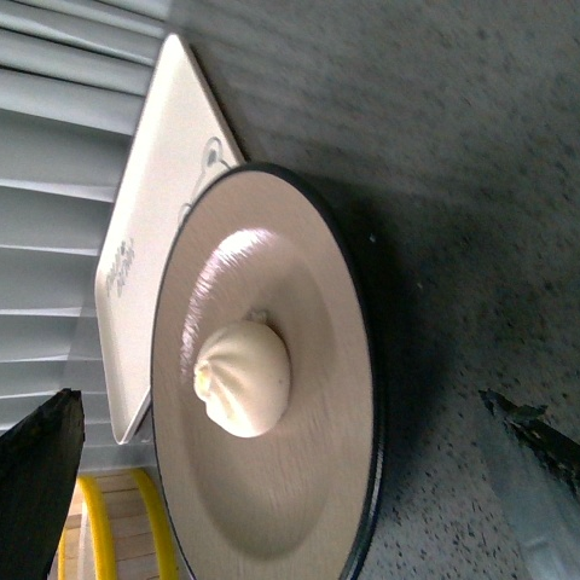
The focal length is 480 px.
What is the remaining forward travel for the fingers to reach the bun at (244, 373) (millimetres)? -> 101 mm
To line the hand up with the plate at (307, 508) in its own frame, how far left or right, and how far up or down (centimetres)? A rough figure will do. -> right: 3 cm / down: 12 cm
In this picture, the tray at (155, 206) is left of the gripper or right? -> left
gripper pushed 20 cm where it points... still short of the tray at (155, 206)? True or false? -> true
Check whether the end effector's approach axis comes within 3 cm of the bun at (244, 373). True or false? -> false
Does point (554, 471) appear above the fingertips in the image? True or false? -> false
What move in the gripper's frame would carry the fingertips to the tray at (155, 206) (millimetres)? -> left: 85 mm / down: 101 mm / forward: 407 mm
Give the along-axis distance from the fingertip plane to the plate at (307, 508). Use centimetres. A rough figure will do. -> 6 cm
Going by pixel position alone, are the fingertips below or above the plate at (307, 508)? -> above
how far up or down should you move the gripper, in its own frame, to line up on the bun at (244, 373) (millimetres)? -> down: 75 mm
